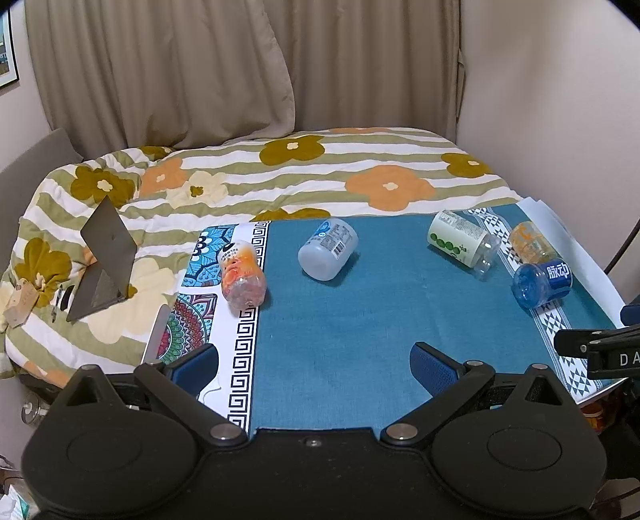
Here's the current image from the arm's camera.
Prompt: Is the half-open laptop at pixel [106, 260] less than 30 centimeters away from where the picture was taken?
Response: No

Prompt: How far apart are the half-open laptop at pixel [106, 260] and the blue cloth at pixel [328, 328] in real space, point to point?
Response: Roughly 59.5 centimeters.

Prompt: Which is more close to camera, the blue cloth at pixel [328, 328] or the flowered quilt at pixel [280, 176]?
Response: Going with the blue cloth.

